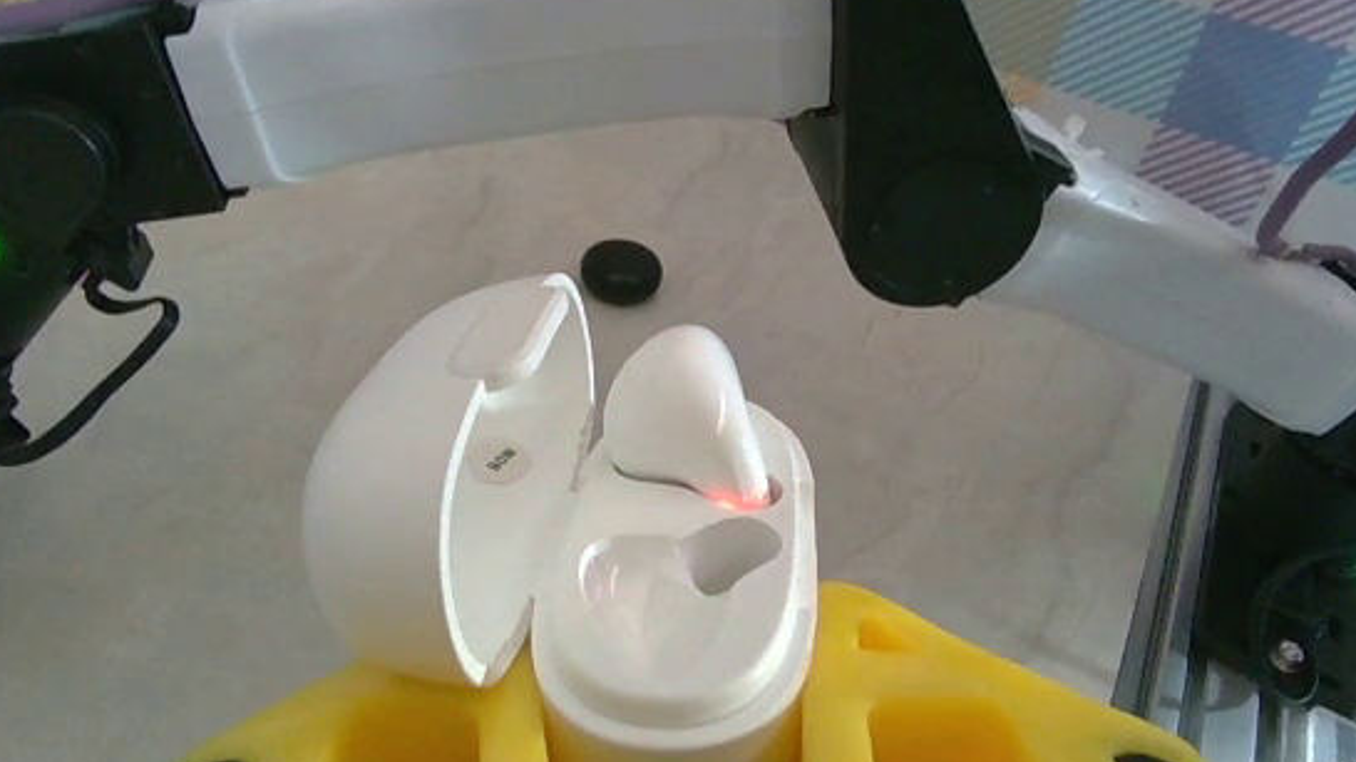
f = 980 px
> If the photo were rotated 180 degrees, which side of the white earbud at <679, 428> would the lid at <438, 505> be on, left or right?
right
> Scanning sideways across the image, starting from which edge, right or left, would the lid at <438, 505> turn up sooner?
left
